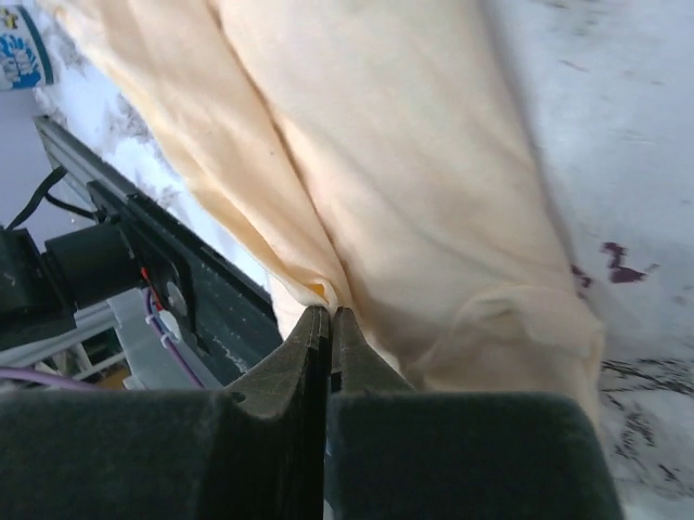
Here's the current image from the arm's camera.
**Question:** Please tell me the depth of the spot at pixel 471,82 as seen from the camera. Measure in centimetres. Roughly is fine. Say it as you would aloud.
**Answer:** Ten centimetres.

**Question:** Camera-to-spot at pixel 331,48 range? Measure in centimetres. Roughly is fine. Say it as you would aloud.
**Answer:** Twelve centimetres.

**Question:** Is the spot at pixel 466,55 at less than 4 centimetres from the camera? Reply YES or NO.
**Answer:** NO.

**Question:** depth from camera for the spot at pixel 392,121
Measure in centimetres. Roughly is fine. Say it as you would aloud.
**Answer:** Twelve centimetres.

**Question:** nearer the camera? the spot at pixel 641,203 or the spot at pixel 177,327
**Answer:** The spot at pixel 641,203.

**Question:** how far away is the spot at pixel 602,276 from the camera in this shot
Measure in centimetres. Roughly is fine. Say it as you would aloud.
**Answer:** Nine centimetres.

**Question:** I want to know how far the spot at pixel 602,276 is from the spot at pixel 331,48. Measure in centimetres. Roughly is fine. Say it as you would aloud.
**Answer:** Nine centimetres.

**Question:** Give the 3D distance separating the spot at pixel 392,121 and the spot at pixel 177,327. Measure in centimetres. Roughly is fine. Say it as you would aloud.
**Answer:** Thirty-four centimetres.

